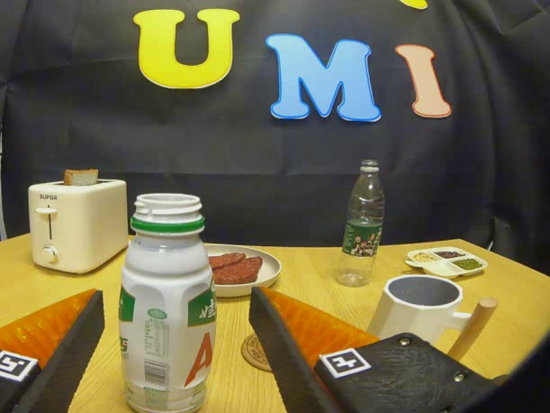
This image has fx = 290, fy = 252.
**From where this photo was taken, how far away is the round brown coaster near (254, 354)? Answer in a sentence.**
In this image, the depth of the round brown coaster near (254, 354) is roughly 23.5 centimetres.

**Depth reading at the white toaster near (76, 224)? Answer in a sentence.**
From where the picture was taken, the white toaster near (76, 224) is about 34.7 centimetres away.

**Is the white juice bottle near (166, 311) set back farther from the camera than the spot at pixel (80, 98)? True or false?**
false

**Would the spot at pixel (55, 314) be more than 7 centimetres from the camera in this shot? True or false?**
true

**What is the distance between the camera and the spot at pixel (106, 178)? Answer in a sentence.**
The distance from the camera to the spot at pixel (106, 178) is 70.2 centimetres.

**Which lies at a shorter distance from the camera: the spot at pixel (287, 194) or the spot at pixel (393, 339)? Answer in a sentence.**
Looking at the spot at pixel (287, 194) and the spot at pixel (393, 339), what sits nearer the lens is the spot at pixel (393, 339).

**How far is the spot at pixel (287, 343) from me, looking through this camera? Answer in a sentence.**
From where the picture was taken, the spot at pixel (287, 343) is about 10.1 centimetres away.

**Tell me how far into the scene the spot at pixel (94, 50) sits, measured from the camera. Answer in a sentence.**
In this image, the depth of the spot at pixel (94, 50) is roughly 63.7 centimetres.

